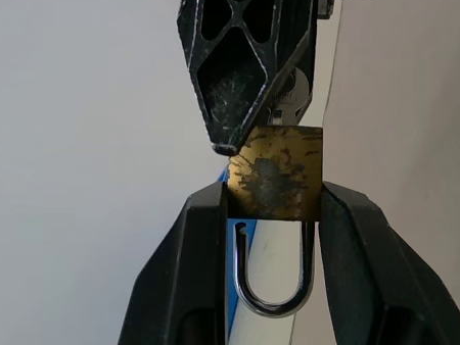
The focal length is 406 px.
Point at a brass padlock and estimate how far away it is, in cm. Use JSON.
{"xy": [274, 171], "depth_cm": 10.1}
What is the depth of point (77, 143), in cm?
60.1
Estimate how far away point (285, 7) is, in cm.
7.6
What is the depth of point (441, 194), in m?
0.20
